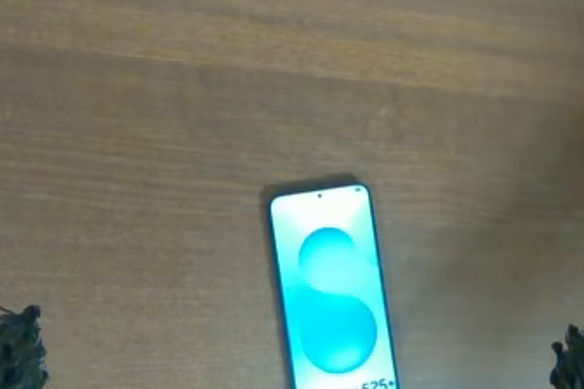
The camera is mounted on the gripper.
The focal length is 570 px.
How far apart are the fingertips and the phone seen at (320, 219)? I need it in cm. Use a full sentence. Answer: The phone seen at (320, 219) is located 30.2 cm from the end effector's fingertips.
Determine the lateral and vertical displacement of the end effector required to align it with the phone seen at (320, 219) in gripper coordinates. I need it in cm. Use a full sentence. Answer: To line the gripper up with the phone seen at (320, 219) in its own frame, it should move 0.6 cm right and 14.5 cm down.
